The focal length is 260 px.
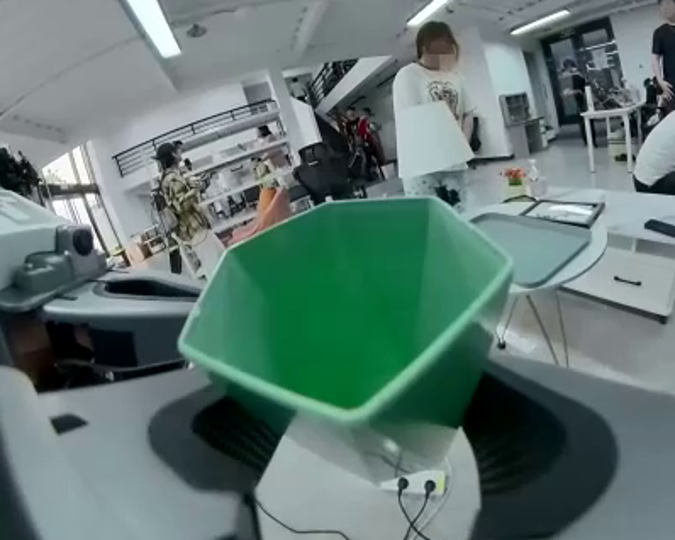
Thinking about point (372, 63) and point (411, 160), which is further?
point (372, 63)

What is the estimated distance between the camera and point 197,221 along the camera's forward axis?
2.157 meters

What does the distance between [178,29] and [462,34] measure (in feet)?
15.845

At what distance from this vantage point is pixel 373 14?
98.99 inches

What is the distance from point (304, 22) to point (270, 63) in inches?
38.51

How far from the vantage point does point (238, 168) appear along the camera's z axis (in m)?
3.243

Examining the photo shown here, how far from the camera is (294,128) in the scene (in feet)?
11.701

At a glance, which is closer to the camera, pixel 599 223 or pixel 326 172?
pixel 599 223

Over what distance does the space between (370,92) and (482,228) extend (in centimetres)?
562.0

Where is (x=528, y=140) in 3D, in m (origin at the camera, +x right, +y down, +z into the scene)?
(3.764, -2.484, 3.830)

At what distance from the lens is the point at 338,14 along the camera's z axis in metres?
2.383

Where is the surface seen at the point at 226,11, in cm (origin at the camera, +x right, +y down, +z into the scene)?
(-122.5, -251.3, 173.2)

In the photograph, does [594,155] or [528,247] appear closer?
[528,247]

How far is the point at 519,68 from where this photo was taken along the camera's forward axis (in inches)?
140.02

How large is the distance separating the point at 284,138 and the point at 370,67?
106.19 inches

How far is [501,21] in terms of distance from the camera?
301.0 centimetres

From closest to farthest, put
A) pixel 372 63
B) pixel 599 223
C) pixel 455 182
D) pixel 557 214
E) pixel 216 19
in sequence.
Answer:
pixel 599 223 → pixel 557 214 → pixel 455 182 → pixel 216 19 → pixel 372 63

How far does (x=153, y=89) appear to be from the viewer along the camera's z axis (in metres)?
2.749

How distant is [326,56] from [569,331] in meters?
4.659

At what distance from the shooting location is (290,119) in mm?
3519

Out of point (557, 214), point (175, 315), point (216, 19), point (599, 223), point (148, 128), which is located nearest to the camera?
point (175, 315)

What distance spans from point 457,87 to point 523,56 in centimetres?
545.6

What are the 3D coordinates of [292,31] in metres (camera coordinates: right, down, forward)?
(-0.724, -3.216, 2.633)
